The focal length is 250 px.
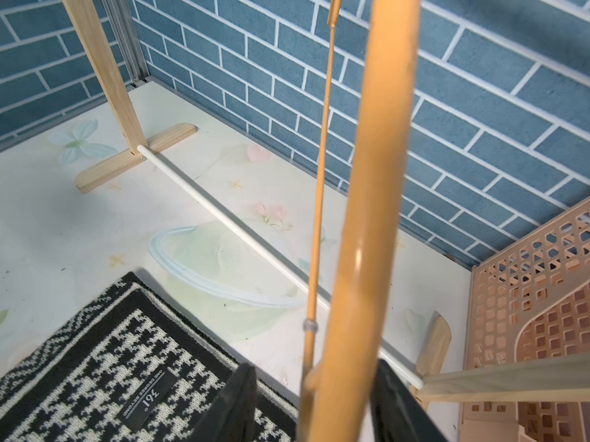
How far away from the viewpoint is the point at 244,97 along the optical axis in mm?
539

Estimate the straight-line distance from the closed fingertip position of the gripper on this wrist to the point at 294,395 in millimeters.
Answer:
277

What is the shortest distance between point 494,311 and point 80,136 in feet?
2.578

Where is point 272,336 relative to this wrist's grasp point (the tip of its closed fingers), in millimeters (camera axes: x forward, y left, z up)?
(261, 37, -102)

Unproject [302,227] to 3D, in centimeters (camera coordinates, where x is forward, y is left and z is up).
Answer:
(46.6, -1.6, -1.3)

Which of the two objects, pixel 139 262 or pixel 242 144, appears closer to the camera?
pixel 139 262

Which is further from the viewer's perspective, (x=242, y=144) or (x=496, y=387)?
(x=242, y=144)

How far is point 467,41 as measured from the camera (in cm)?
29.4

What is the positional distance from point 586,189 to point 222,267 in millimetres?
521

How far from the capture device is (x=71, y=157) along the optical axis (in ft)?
1.538

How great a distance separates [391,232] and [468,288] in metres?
0.508

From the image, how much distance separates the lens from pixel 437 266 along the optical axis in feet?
1.524

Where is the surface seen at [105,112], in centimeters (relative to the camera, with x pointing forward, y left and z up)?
(54.4, 39.4, 20.9)

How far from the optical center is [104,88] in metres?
0.392

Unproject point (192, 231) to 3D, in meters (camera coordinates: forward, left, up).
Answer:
(0.425, 0.171, -0.018)

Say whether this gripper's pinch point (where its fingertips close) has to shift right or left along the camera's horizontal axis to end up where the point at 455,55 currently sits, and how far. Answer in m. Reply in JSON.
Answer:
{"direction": "right", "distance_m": 0.196}

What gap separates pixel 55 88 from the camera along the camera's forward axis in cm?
50.4

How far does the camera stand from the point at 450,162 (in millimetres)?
390

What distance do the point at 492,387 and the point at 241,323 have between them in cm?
29.6

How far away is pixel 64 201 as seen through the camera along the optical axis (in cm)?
41.9

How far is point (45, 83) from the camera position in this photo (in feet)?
1.609

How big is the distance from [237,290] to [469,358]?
0.372 meters

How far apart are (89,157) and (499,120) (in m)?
0.667

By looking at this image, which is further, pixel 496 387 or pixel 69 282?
pixel 69 282

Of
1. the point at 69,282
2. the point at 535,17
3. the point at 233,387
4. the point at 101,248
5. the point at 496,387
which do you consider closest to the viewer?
the point at 233,387

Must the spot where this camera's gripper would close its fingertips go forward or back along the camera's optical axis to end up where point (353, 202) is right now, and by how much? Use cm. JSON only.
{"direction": "back", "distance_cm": 3.0}

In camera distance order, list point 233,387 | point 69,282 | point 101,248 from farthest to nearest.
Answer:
point 101,248 → point 69,282 → point 233,387
